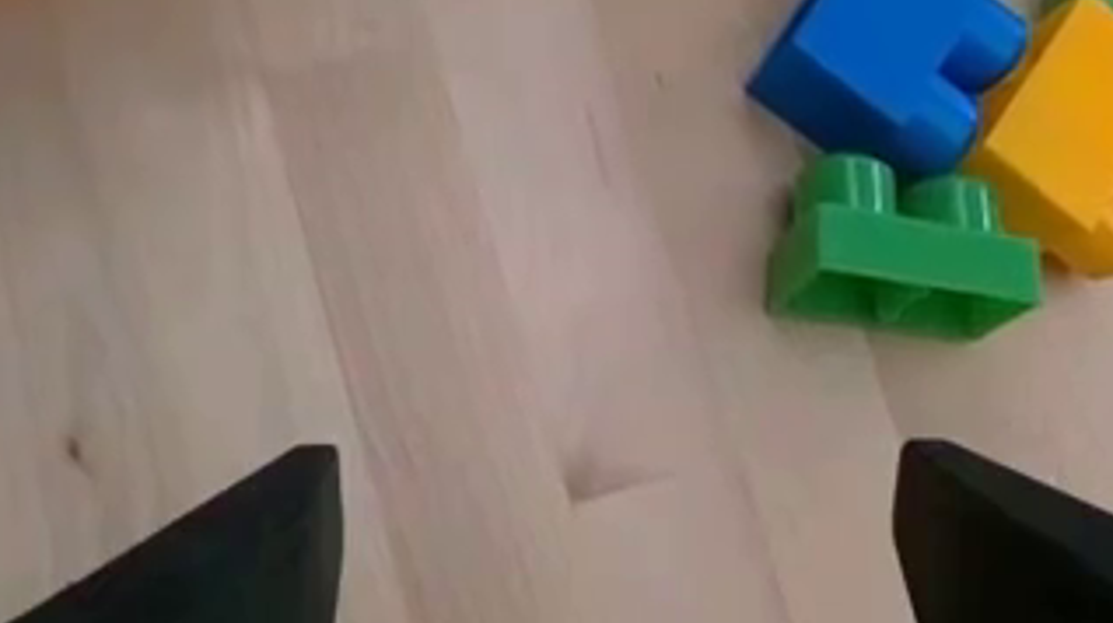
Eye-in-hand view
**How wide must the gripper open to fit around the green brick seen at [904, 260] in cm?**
4.1 cm.

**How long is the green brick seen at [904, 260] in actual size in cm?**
6.6 cm.

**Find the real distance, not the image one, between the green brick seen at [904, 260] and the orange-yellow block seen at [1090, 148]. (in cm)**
6.9 cm.

